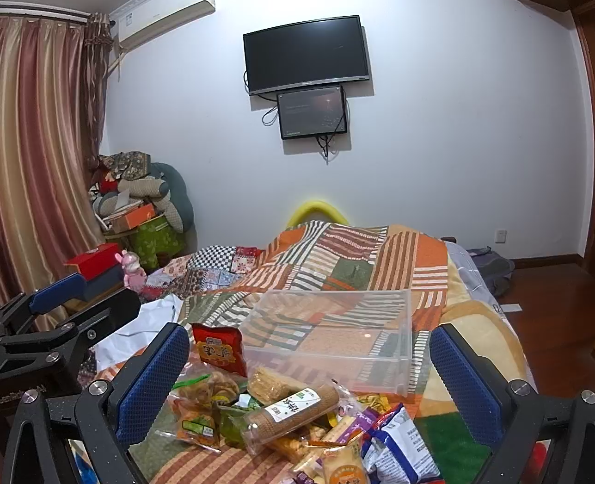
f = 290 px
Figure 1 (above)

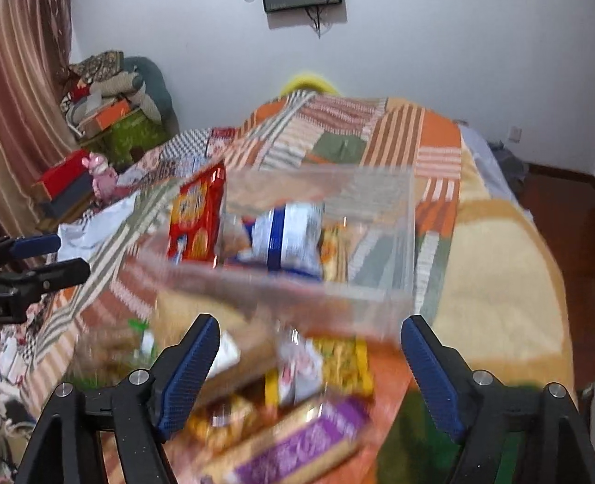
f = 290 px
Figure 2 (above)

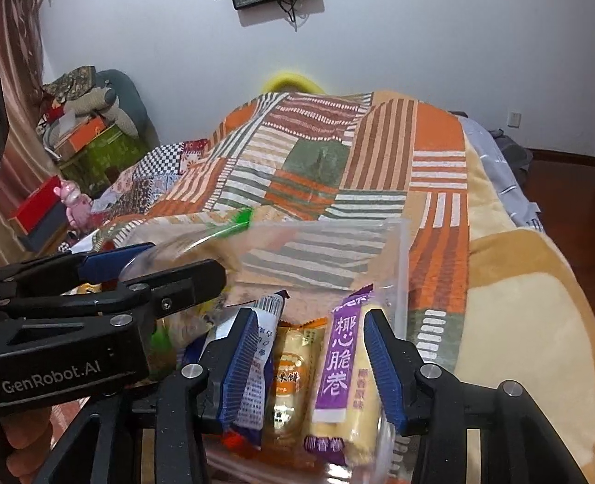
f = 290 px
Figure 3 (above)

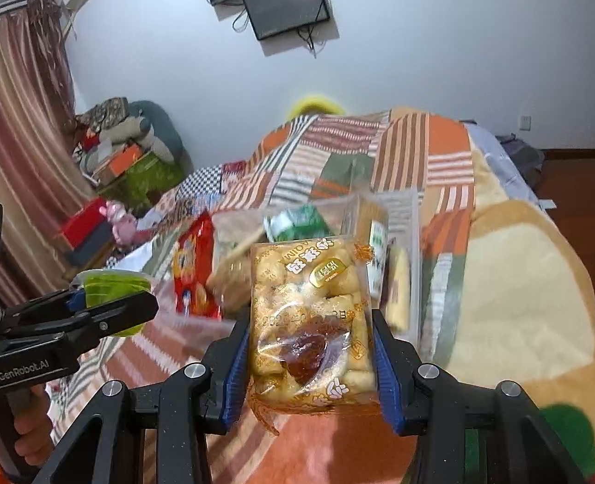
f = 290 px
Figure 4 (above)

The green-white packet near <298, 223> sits 0.8 feet from the camera.
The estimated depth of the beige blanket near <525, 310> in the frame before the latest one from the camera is 0.5 feet.
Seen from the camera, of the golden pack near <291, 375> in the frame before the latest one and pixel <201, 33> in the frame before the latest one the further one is pixel <201, 33> in the frame before the latest one.
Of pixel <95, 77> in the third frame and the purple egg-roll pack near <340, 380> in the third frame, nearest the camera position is the purple egg-roll pack near <340, 380> in the third frame.
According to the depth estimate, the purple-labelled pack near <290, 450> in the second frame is 0.5 feet from the camera.
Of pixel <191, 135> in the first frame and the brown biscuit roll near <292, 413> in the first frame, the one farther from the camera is pixel <191, 135> in the first frame.
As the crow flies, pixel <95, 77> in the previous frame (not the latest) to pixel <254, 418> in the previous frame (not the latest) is 6.7 feet.
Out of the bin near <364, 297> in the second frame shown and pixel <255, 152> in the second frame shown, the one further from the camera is pixel <255, 152> in the second frame shown.
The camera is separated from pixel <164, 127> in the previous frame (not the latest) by 5.1 feet.
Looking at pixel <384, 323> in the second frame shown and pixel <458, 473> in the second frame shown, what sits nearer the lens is pixel <458, 473> in the second frame shown.
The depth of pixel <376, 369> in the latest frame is 0.3 feet.
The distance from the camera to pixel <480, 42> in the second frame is 3.3 feet.
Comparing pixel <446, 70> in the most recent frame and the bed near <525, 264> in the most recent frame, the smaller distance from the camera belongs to the bed near <525, 264> in the most recent frame.
